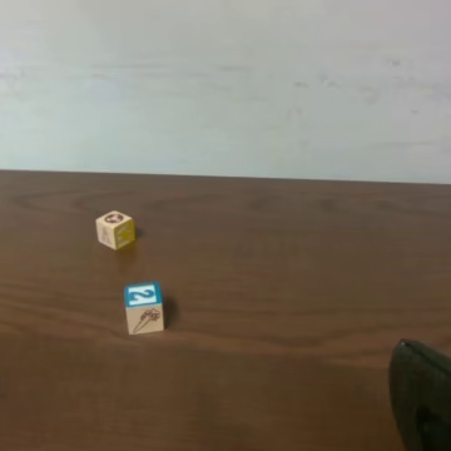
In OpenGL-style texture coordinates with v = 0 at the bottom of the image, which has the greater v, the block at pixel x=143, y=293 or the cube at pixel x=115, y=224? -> The cube.
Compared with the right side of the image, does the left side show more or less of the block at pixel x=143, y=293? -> More.
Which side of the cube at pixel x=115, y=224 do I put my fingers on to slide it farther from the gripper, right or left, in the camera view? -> Right.
